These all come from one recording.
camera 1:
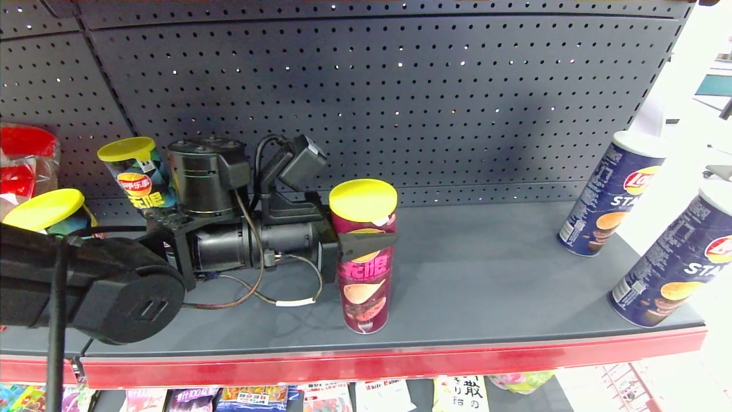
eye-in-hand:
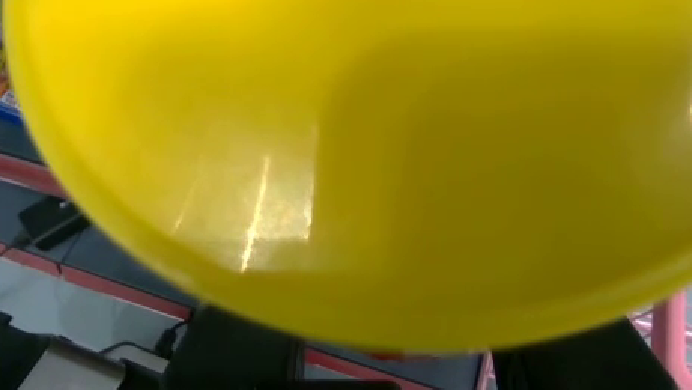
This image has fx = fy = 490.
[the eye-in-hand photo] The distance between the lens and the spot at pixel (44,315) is 108.0 centimeters.
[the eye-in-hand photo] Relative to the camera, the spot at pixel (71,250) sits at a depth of 106.6 centimeters.
